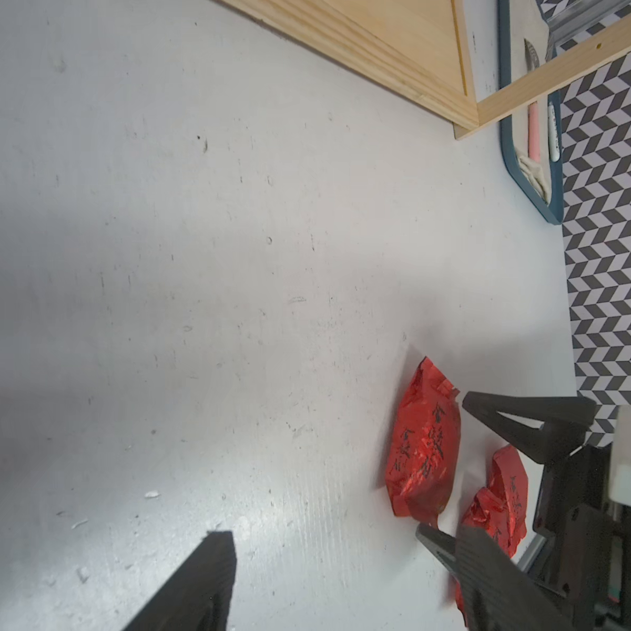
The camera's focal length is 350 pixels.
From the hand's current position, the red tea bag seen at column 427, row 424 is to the right.
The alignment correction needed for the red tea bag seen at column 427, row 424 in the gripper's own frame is 6.4 cm to the right and 6.4 cm down.
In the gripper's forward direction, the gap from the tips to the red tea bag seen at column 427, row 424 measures 12.2 cm.
